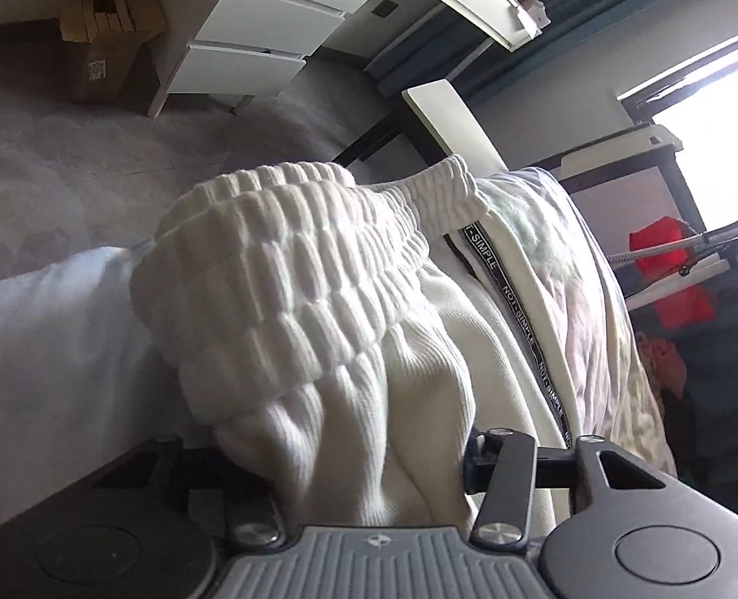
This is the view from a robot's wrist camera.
What's the camera depth reading for the cardboard box seen at (104, 33), in cm? Format: JSON
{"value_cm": 64.2}
Estimate depth: point (442, 219). Answer in cm. Format: JSON
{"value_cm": 26.0}
How far from the camera would you say point (432, 76) is, in cm? Format: JSON
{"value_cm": 167.7}
Compare the depth of point (275, 199) and point (288, 110); which is closer to the camera? Format: JSON
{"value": "point (275, 199)"}
Taking point (100, 152) as the closer one, how much farther is point (667, 28), in cm? Format: JSON
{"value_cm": 31.4}
Depth estimate for point (599, 200), please. Answer in cm. Format: JSON
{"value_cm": 152.5}
Compute the norm of the vector from the cardboard box seen at (104, 33) to point (599, 200). Answer in cm. Format: JSON
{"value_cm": 180.8}
Estimate the distance that separates point (432, 76) and point (442, 219). Answer in cm. Format: JSON
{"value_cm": 173.1}
